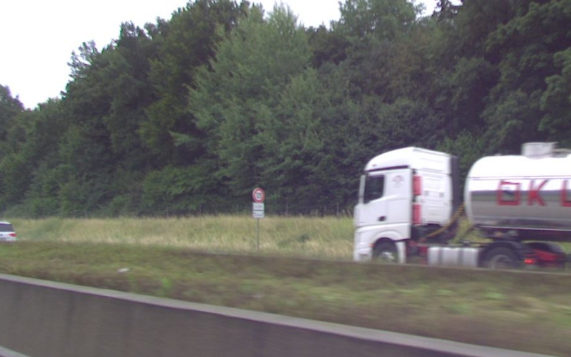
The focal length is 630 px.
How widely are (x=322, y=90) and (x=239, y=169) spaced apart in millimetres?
10727

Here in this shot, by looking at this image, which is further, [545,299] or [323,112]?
[323,112]

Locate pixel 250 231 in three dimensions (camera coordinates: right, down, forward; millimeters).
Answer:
(-2208, 3495, 43205)

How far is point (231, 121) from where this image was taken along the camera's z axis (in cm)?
6199

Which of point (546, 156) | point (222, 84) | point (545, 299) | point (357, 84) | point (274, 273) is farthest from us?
point (222, 84)

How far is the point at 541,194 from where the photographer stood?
1473 cm

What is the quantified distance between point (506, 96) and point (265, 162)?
79.6ft

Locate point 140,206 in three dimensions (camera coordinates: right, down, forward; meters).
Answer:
(-16.44, 3.25, 75.84)

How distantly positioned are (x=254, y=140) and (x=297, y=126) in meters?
5.71

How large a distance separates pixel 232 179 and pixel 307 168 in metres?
9.99

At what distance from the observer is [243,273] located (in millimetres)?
6906

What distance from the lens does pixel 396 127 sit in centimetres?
5079

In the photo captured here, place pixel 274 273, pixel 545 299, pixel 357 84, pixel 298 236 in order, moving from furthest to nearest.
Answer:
pixel 357 84
pixel 298 236
pixel 274 273
pixel 545 299

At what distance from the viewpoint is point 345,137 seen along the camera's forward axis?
2176 inches

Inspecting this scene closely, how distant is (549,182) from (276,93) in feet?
152

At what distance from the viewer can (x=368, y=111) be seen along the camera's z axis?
54.0m

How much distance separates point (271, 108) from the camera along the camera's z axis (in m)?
65.1

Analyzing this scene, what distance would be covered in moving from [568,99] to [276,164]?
28.0 metres

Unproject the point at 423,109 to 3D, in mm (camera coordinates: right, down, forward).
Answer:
(11320, -5497, 51035)

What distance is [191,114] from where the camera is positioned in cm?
6924

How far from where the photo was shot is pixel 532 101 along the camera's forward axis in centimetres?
4103

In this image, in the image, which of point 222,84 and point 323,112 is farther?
point 222,84
